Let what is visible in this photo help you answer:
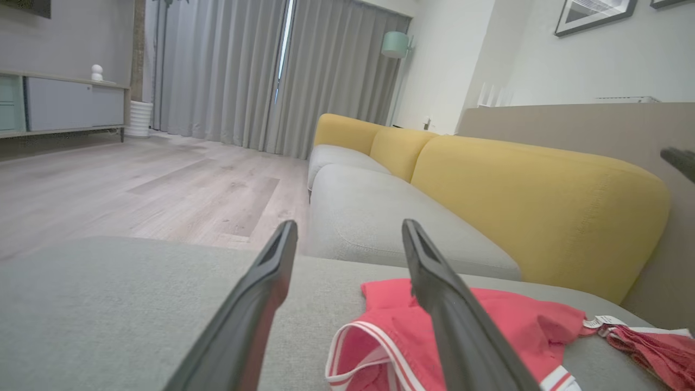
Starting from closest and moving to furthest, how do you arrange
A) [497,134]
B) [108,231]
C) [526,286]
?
1. [526,286]
2. [108,231]
3. [497,134]

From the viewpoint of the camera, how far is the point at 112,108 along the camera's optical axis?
2.102 meters

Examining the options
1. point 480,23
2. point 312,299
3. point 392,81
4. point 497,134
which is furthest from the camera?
point 392,81

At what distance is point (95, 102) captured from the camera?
1.898m

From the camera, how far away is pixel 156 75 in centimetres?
307.5

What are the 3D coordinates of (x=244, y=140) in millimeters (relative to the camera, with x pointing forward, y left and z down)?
(3454, 1355, -883)

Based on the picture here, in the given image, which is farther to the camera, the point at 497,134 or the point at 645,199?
the point at 497,134

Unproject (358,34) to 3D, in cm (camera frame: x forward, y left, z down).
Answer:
(326.2, -13.5, -216.3)

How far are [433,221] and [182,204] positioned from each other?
1.289 m

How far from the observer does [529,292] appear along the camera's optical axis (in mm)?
486

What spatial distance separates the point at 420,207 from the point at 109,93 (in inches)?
101.85

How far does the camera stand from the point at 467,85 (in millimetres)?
1810

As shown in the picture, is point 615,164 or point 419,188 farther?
point 419,188

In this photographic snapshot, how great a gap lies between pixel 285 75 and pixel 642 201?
3479 mm

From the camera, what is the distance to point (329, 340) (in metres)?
0.269

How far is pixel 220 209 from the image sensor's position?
1.457 m

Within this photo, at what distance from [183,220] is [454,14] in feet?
8.317

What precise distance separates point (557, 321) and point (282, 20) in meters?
3.801

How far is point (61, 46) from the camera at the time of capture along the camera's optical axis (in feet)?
6.128

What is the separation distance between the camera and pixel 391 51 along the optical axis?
293.9 cm

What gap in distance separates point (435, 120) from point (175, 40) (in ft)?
10.187

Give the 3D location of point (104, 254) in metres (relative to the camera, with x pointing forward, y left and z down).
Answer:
(0.320, 0.304, 0.059)

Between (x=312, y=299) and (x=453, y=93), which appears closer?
(x=312, y=299)
